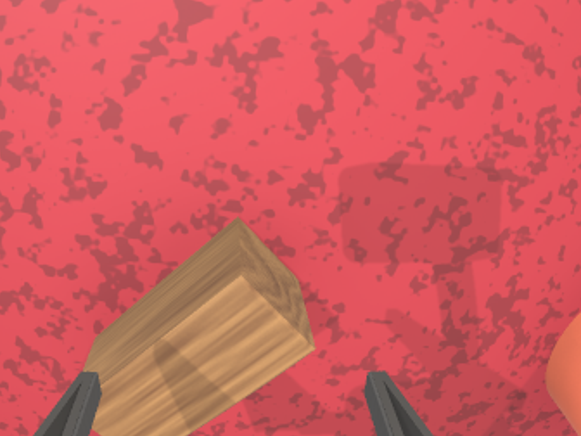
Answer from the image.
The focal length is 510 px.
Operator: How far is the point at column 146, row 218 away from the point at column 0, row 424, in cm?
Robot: 13.7
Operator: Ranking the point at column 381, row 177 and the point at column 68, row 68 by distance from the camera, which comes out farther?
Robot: point at column 381, row 177
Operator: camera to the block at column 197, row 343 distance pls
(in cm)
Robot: 14.1
